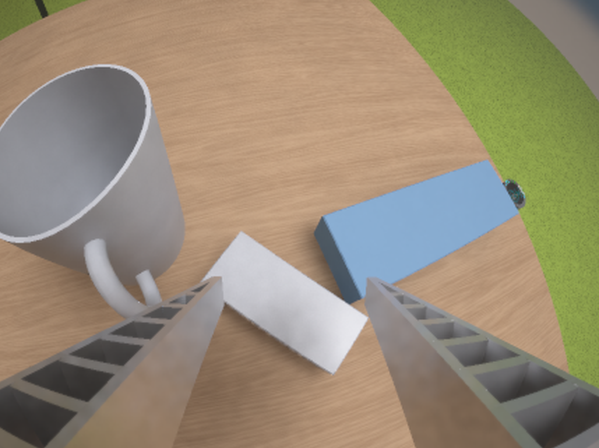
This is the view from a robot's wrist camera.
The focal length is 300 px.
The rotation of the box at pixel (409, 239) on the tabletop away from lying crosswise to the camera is 24°.
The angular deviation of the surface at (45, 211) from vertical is 4°.
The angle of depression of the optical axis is 66°.
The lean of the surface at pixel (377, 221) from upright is 90°.
